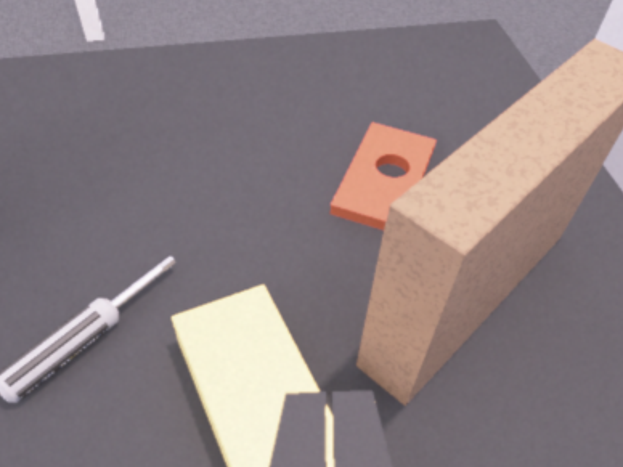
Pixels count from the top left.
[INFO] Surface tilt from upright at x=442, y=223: 90°
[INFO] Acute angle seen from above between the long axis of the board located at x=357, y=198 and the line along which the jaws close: 69°
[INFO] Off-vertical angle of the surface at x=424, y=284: 0°
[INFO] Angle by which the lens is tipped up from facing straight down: 42°
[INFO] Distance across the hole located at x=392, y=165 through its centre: 2.5 centimeters
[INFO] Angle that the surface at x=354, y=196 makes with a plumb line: 90°
